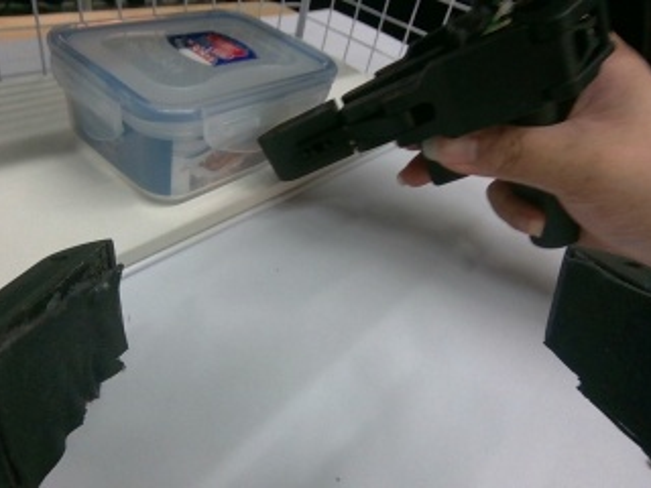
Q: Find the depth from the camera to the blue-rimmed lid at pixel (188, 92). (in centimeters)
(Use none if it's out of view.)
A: 18.2 centimeters
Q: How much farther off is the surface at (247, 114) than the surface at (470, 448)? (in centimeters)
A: 3.0 centimeters
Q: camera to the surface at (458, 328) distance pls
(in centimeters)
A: 21.4 centimeters
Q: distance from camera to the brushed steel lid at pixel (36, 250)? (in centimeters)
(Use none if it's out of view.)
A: none
